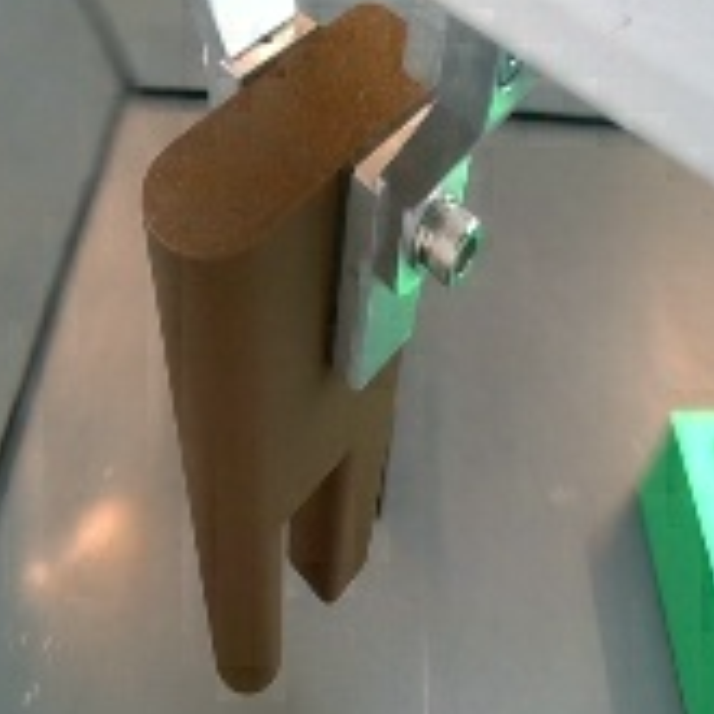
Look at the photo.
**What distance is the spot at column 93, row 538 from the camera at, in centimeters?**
Its depth is about 35.9 cm.

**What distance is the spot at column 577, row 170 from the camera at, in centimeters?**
Its depth is about 53.8 cm.

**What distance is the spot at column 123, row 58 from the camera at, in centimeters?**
Its depth is about 56.2 cm.

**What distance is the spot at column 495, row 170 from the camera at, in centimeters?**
Its depth is about 53.5 cm.

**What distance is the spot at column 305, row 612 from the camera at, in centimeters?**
Its depth is about 34.6 cm.

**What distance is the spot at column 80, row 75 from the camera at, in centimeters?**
Its depth is about 52.5 cm.

